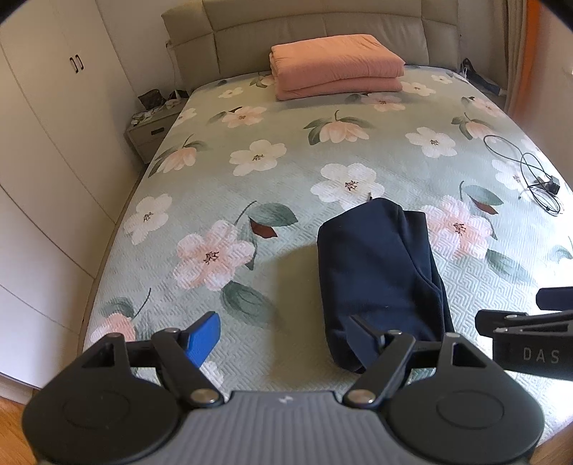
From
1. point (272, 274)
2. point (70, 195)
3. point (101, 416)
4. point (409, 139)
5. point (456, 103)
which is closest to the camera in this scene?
point (101, 416)

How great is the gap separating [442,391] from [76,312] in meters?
1.679

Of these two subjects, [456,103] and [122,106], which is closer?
[456,103]

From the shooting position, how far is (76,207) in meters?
1.213

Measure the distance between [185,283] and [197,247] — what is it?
0.101 meters

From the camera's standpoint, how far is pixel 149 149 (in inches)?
65.57

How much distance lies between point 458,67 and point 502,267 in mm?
1630

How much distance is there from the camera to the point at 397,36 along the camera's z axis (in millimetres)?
1125

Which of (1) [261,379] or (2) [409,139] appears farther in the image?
(2) [409,139]

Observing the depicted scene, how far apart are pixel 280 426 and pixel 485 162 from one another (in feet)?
3.219

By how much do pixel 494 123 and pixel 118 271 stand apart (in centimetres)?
155.0

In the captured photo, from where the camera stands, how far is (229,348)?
1.599 feet

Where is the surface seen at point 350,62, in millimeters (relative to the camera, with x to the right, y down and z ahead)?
(281, -818, 912)

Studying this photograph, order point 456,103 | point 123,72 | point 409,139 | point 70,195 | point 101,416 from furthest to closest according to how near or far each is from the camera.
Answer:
point 123,72 > point 70,195 > point 456,103 > point 409,139 > point 101,416

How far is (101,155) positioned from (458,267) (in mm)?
1957

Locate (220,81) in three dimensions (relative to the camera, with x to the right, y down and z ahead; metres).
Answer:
(-0.412, -1.078, 1.403)

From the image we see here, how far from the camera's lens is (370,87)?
1.000 metres

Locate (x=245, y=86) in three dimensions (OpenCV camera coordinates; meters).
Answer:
(-0.219, -0.916, 1.259)

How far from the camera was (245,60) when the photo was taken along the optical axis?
1295mm

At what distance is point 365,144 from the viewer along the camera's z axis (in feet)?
2.589

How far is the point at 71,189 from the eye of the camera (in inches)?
45.66

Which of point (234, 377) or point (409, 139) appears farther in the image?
point (409, 139)

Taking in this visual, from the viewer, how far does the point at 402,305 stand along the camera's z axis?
1.498ft
